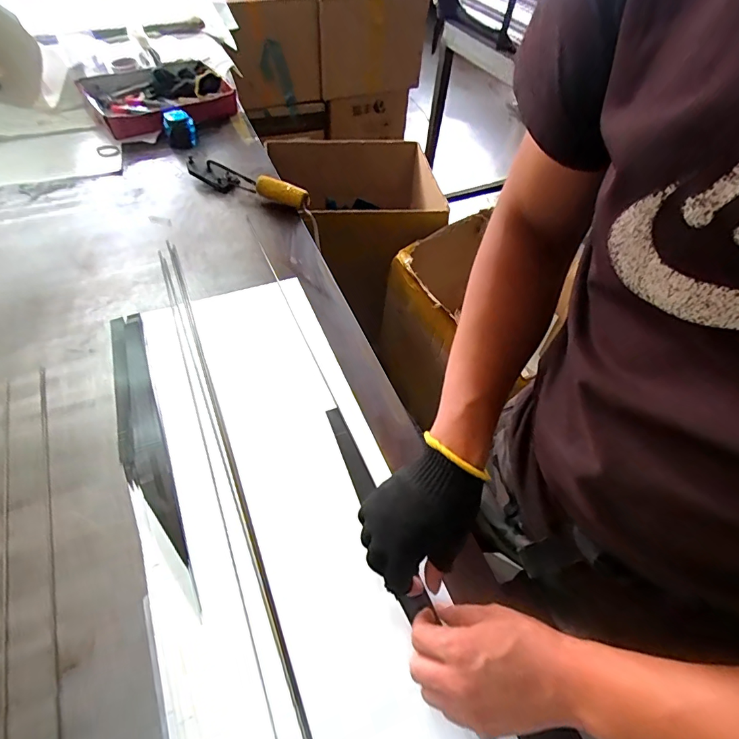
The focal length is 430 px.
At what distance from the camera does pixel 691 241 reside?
0.645 ft

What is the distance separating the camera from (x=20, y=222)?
2.557ft

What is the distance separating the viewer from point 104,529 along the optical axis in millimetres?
466

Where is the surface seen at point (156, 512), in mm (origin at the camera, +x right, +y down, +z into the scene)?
(-239, 161, 481)

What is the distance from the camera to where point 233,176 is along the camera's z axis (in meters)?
0.876

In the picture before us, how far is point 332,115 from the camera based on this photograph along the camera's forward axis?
2.225 m

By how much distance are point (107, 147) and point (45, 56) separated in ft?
1.051

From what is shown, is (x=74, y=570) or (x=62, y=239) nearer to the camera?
(x=74, y=570)

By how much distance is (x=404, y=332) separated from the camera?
4.279 ft

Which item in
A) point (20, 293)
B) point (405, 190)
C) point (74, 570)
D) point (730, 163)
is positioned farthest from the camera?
point (405, 190)

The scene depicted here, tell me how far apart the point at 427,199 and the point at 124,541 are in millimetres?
1170

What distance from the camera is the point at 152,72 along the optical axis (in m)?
1.135

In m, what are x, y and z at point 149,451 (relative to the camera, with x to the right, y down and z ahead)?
(-0.267, 0.100, 0.520)

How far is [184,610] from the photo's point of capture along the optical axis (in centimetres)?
42.4

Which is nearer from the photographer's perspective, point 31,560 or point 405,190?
point 31,560

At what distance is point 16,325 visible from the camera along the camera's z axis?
0.630m

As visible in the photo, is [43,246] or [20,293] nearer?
[20,293]

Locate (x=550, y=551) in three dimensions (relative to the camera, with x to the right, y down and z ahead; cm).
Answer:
(18.0, 18.1, 42.5)

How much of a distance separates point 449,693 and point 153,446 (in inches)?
16.18

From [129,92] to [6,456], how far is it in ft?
3.193

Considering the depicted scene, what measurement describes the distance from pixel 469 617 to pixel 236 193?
2.743ft

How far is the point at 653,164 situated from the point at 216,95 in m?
1.158

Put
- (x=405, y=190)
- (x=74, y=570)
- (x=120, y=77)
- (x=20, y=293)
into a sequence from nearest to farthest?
(x=74, y=570) < (x=20, y=293) < (x=120, y=77) < (x=405, y=190)
